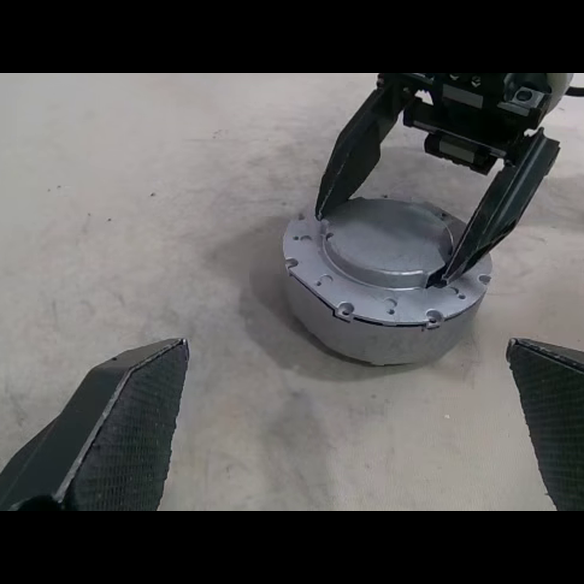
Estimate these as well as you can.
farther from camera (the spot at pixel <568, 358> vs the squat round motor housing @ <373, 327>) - the squat round motor housing @ <373, 327>
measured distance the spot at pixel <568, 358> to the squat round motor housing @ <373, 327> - 10.4 centimeters
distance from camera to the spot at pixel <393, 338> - 18.6 centimeters
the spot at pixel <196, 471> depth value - 17.3 centimeters
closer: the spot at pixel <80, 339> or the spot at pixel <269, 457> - the spot at pixel <269, 457>
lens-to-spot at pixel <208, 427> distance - 18.5 centimeters
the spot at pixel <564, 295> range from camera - 23.8 centimeters
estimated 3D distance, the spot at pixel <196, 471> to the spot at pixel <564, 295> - 19.7 centimeters
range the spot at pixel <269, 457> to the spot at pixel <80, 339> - 10.4 centimeters
